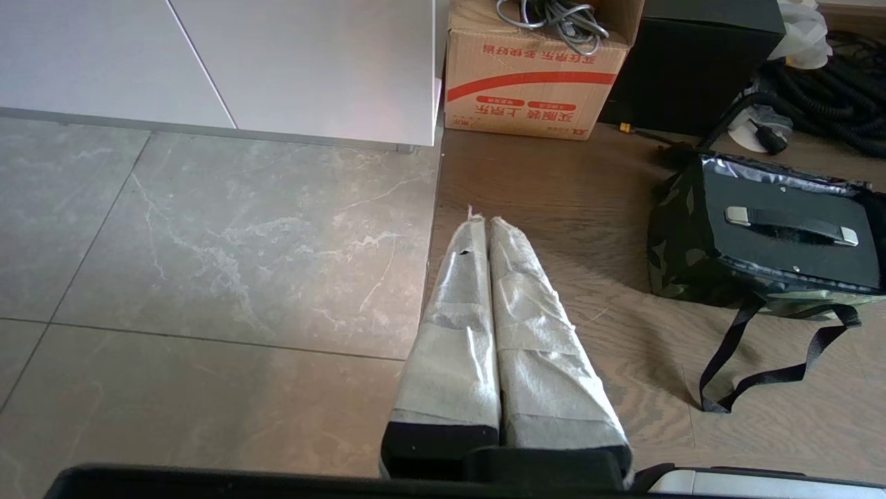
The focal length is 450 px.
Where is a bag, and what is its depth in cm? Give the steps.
Pixel: (682, 243)
Edges: (766, 162), (766, 383)
Size in pixels = 383 - 162 = 221 px
Real size ~ 36.8 cm
Distance from the camera = focal length * real size / size in pixels = 450 * 36.8 / 221 = 74.9 cm
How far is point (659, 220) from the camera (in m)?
0.837
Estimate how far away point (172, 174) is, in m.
0.896
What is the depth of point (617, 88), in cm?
90.1
